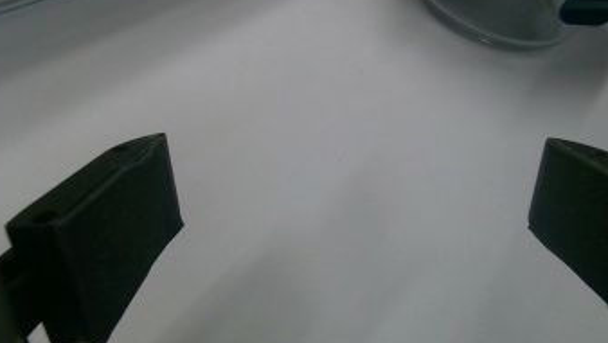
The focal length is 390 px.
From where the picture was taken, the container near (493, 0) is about 27.0 cm away.
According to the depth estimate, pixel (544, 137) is 20.2 cm from the camera.
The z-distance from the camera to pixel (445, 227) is 16.2 cm.
